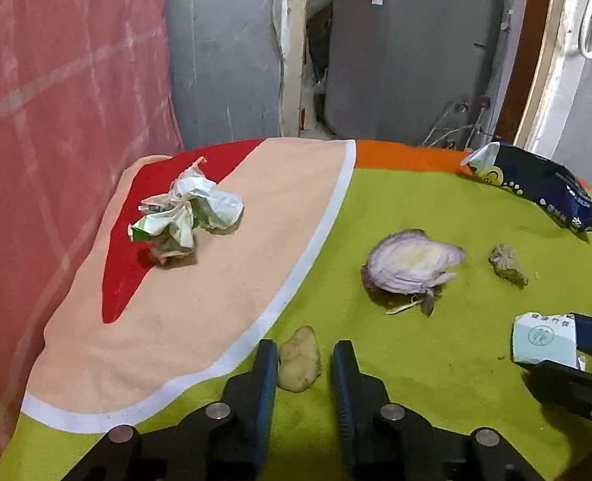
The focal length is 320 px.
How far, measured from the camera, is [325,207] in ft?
0.606

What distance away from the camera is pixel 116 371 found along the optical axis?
0.093 m

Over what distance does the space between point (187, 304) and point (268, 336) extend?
0.035m

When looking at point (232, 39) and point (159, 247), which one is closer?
point (159, 247)

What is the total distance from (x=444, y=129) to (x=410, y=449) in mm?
1190

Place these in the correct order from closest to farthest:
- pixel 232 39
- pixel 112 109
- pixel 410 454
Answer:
pixel 410 454 → pixel 112 109 → pixel 232 39

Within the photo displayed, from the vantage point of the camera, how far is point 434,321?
0.138 meters

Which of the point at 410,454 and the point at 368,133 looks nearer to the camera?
the point at 410,454

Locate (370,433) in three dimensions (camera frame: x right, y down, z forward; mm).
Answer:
(19, 49, 69)

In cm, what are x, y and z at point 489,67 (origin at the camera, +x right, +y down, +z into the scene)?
(71.6, -67.3, 91.2)

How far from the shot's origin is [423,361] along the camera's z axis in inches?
4.68

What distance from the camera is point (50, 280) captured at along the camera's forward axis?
0.462 feet

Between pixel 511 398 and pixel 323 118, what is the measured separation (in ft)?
5.055

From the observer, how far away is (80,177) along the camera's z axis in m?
0.174

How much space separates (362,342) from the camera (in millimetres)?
124

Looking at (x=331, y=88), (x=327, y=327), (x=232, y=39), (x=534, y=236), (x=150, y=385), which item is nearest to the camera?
(x=150, y=385)

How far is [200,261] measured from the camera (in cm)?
14.1

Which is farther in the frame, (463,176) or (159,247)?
(463,176)

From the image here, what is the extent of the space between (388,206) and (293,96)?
0.474 meters

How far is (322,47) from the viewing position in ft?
4.259

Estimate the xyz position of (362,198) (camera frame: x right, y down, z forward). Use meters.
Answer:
(0.041, -0.027, 0.195)

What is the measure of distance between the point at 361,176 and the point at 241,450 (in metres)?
0.182

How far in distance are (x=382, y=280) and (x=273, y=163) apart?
115mm
